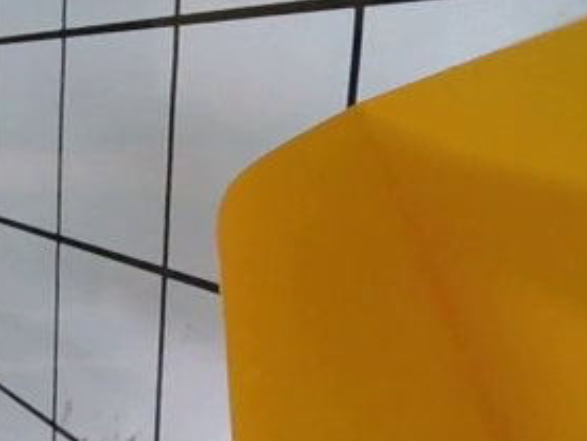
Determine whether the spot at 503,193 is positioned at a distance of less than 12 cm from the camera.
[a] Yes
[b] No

b

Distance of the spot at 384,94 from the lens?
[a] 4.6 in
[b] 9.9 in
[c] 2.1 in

b

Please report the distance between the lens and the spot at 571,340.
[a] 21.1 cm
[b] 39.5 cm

a

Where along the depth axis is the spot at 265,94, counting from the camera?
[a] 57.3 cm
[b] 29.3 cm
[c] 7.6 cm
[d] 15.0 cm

b

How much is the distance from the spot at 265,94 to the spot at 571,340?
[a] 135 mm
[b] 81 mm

a

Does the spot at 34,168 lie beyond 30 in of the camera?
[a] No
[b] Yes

a

